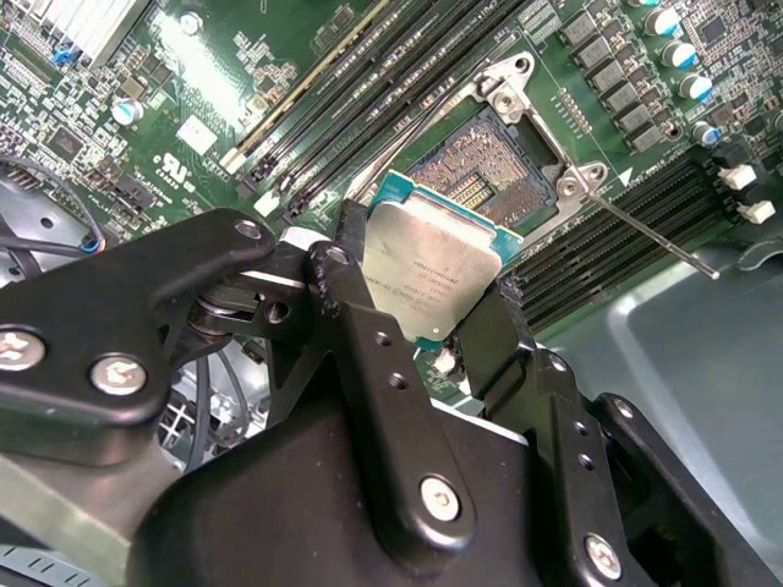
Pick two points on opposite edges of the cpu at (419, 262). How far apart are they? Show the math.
Actual size ≈ 3.9 cm
Opposite edges: (366, 234), (480, 295)
Apparent size = √((480 − 366)² + (295 − 234)²) = 129 px
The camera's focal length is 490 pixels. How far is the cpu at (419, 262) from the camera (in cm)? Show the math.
Distance from the camera = focal length × actual size / apparent size = 490 × 3.9 / 129 = 14.8 cm
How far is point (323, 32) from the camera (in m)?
0.178
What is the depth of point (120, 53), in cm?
18.4
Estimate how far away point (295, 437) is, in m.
0.069
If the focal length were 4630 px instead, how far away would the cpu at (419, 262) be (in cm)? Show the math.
Distance from the camera = focal length × actual size / apparent size = 4630 × 3.9 / 129 = 140.0 cm
